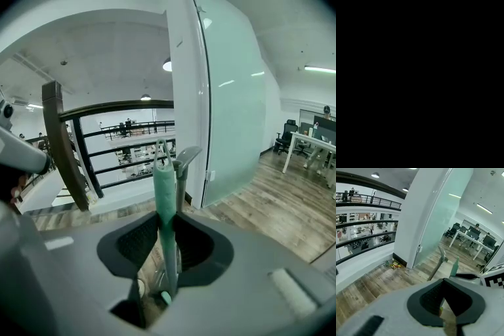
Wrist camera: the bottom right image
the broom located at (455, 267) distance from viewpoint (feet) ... 0.6
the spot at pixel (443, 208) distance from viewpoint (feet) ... 2.5
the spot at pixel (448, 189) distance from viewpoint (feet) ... 1.7
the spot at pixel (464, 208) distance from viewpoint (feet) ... 10.4
